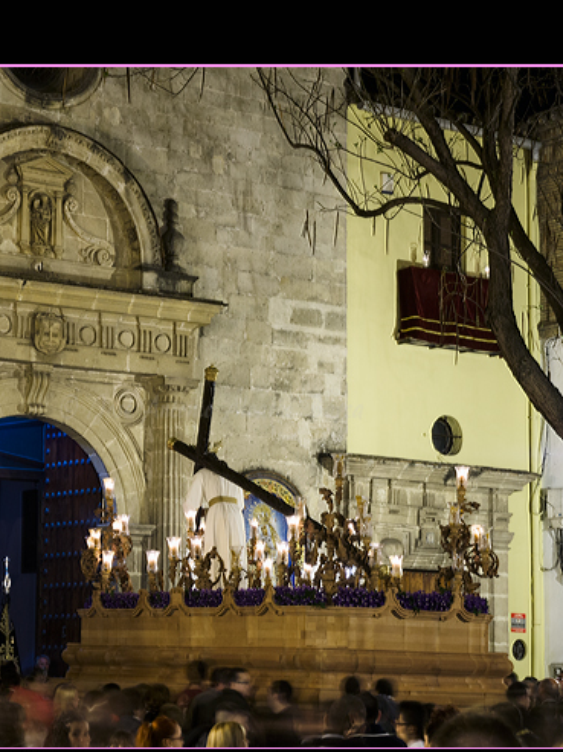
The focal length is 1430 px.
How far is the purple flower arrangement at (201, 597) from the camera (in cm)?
1218.8
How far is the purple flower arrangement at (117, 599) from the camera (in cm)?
1307.0
